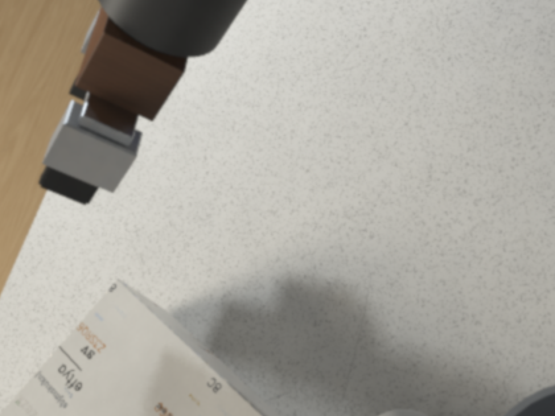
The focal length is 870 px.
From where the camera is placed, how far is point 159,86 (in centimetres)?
39.3

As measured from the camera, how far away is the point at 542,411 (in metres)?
0.316

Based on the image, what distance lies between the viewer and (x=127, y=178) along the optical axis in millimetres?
586

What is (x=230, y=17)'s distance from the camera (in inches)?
15.03
